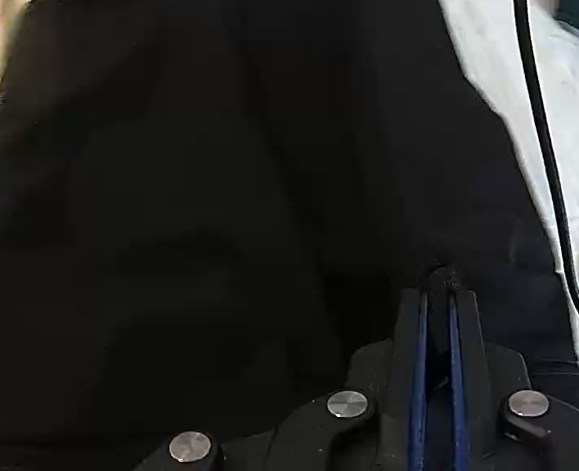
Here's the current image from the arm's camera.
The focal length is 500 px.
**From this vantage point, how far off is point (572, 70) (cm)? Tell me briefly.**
I'd say 31.6 cm.

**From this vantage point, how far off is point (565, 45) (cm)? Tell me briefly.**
I'd say 33.1 cm.

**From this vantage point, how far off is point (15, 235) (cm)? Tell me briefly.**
I'd say 13.1 cm.

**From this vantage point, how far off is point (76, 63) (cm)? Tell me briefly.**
I'd say 16.1 cm.

